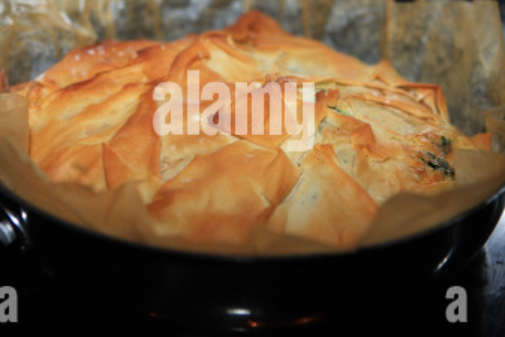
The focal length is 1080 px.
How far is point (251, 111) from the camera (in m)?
0.560
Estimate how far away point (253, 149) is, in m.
0.548
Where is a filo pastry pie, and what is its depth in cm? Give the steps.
Position in the image: (237, 152)
Opposite edges: (30, 116), (489, 147)
Span in the image = sqrt((489 - 30)**2 + (147 - 116)**2) = 460 px
Actual span ~ 24.1 cm
Distance from the camera = focal length * actual span / span in the image = 1080 * 24.1 / 460 = 56.6 cm
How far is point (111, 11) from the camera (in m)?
0.717
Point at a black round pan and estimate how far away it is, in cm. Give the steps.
Position in the image: (249, 279)
Opposite edges: (2, 238), (487, 238)
Span in the image = 487 - 2 = 485 px
Actual span ~ 21.9 cm
Distance from the camera = focal length * actual span / span in the image = 1080 * 21.9 / 485 = 48.8 cm
